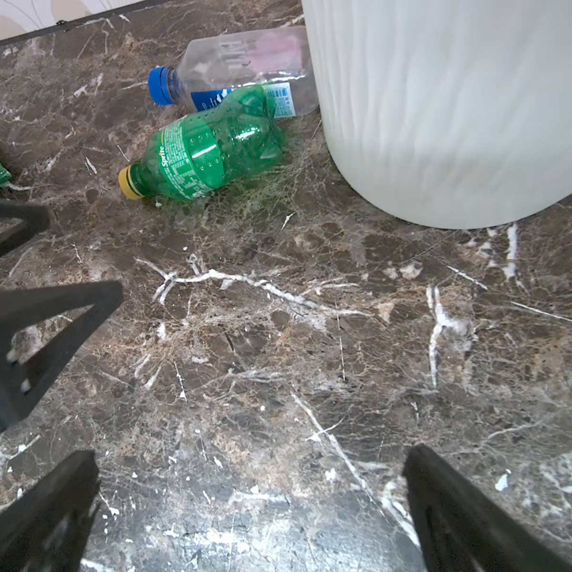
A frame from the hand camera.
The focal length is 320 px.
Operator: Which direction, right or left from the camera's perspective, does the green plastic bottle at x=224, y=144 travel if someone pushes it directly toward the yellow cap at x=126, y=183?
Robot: Left
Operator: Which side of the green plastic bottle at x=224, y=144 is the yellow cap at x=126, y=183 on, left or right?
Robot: Left
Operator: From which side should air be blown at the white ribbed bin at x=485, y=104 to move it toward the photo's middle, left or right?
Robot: Right
